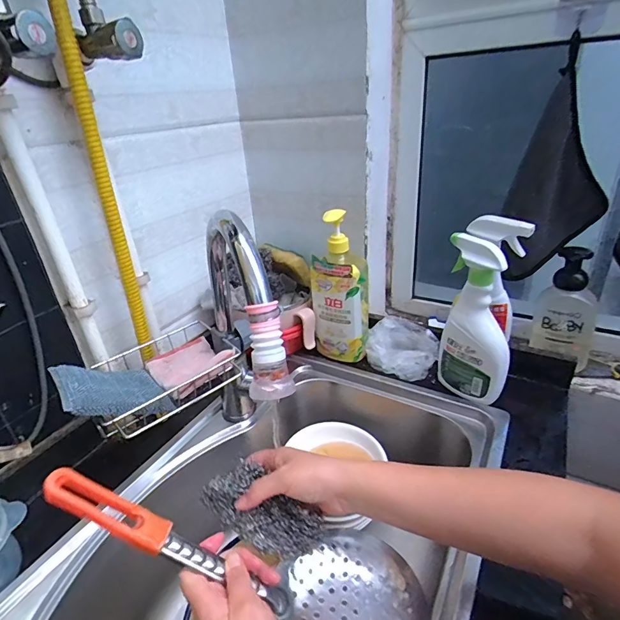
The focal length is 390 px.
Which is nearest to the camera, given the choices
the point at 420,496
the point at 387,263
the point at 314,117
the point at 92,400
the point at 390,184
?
the point at 420,496

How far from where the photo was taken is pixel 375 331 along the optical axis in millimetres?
720

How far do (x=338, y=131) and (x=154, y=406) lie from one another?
1.587 feet

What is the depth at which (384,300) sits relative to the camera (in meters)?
0.862

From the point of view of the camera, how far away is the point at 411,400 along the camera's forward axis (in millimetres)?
625

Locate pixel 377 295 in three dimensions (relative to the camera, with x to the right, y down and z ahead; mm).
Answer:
(149, -33, 865)

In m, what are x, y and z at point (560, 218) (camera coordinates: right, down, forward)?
(0.452, -0.165, 0.710)

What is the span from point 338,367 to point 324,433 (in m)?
0.116

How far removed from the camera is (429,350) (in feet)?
2.301

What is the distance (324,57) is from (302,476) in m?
0.598

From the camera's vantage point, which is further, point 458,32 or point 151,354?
point 458,32

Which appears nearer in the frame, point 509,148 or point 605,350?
point 605,350

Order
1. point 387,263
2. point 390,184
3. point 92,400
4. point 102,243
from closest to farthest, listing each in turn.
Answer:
point 92,400 < point 102,243 < point 390,184 < point 387,263

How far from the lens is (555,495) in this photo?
1.018ft

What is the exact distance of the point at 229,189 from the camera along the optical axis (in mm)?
750

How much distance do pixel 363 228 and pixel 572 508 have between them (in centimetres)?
51.5

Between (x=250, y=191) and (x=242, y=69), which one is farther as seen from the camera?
(x=250, y=191)

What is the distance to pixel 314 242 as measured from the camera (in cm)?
79.0

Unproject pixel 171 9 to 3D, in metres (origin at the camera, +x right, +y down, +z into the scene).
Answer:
(-0.199, -0.431, 0.565)

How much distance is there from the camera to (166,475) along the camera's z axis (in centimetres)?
55.6

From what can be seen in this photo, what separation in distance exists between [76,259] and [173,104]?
28.0 centimetres

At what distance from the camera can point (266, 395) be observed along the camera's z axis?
341 mm

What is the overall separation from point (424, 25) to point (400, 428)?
101.0cm
